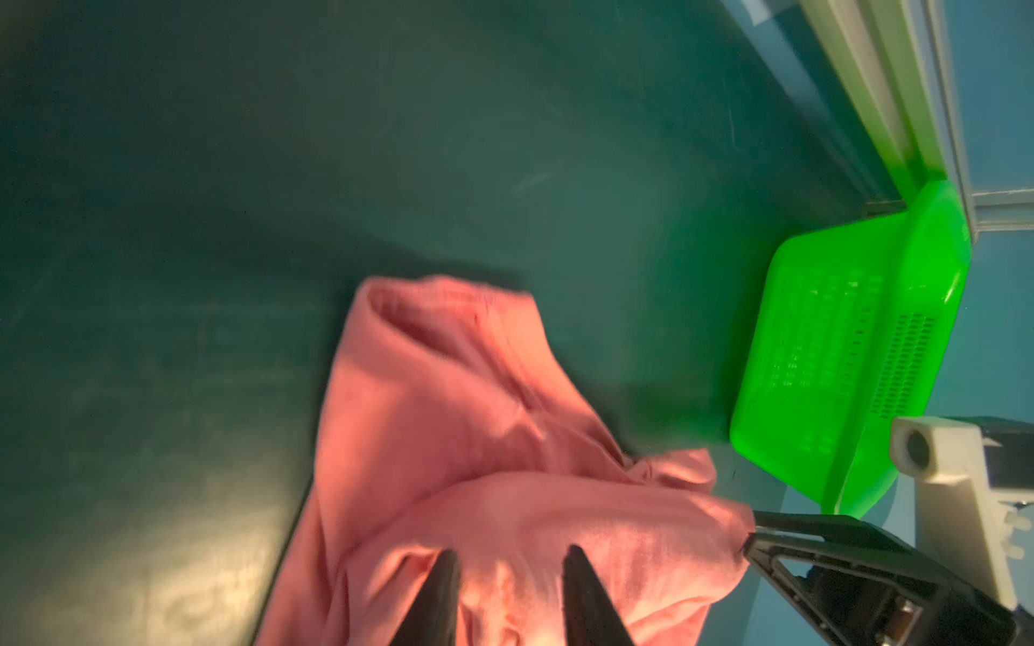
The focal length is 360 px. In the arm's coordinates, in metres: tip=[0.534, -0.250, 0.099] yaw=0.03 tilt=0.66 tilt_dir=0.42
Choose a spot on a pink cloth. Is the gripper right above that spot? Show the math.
Pink cloth: pixel (475, 419)
Going straight down, the gripper lands at: (412, 435)
Error right in the picture ~ 0.028 m
Error up in the picture ~ 0.000 m
Picture right, in the arm's axes = (cos(yaw), sin(yaw)) = (cos(0.03), sin(0.03)) = (1.000, 0.030)
Picture up, in the arm's axes = (-sin(yaw), cos(yaw)) = (-0.030, 1.000)
Move = error right * picture right + error up * picture up = 0.028 * (1.000, 0.030) + 0.000 * (-0.030, 1.000) = (0.028, 0.001) m
Goal = tip + move = (0.534, -0.250) + (0.028, 0.001) = (0.562, -0.249) m
Length of the move = sqrt(0.028**2 + 0.001**2) = 0.028 m
Lined up (within 0.02 m)? 0.028 >= 0.02, so no
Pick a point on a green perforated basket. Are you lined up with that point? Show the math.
Green perforated basket: pixel (840, 346)
Going straight down, the gripper lands at: (412, 435)
Error right in the picture ~ 0.293 m
Error up in the picture ~ 0.004 m
Picture right, in the arm's axes = (cos(yaw), sin(yaw)) = (cos(0.03), sin(0.03)) = (1.000, 0.030)
Picture up, in the arm's axes = (-sin(yaw), cos(yaw)) = (-0.030, 1.000)
Move = error right * picture right + error up * picture up = 0.293 * (1.000, 0.030) + 0.004 * (-0.030, 1.000) = (0.293, 0.013) m
Goal = tip + move = (0.534, -0.250) + (0.293, 0.013) = (0.827, -0.237) m
Length of the move = sqrt(0.293**2 + 0.013**2) = 0.293 m
Lined up (within 0.02 m)? 0.293 >= 0.02, so no
